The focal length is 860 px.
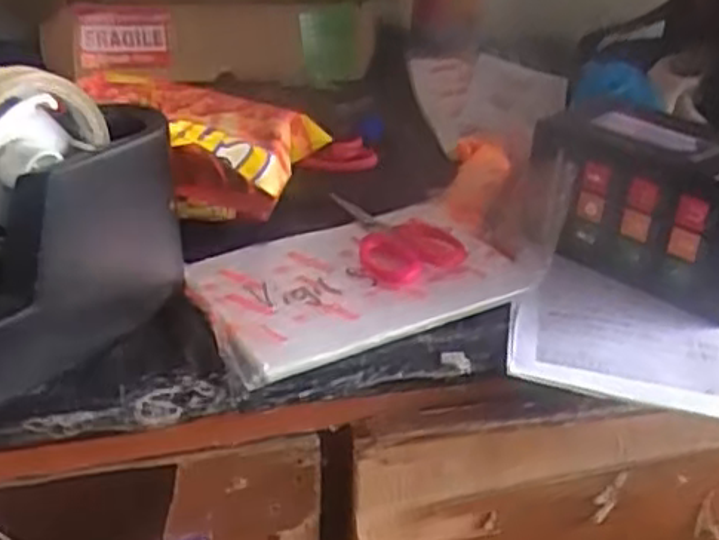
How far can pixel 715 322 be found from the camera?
0.49 meters

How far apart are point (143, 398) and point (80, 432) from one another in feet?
0.10

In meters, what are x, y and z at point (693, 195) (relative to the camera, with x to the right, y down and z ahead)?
(0.190, -0.043, 0.485)

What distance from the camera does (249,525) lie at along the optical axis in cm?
45.1

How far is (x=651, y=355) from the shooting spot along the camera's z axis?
1.530 feet

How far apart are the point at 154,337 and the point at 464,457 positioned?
0.17 m

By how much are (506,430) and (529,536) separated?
73 millimetres

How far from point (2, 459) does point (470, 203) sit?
12.66 inches

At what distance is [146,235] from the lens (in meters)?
0.46

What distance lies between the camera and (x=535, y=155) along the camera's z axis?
22.06 inches

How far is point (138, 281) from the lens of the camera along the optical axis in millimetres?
467

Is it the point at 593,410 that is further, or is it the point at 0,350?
the point at 593,410

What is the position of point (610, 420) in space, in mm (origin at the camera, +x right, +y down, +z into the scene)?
(137, 83, 467)

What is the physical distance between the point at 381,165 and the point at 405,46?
32.5cm

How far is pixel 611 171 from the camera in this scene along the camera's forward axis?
20.60 inches

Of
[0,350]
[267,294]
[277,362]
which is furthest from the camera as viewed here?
[267,294]

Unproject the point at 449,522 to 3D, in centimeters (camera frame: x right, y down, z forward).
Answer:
(5.0, 13.8, 46.9)

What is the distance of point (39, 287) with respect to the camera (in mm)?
392

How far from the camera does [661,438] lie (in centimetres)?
47.9

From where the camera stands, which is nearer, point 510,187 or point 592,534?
point 592,534

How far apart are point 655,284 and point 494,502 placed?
16.7 centimetres

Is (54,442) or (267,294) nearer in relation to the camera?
(54,442)

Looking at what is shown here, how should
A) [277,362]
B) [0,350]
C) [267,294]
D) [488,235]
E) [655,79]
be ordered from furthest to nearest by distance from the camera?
[655,79]
[488,235]
[267,294]
[277,362]
[0,350]
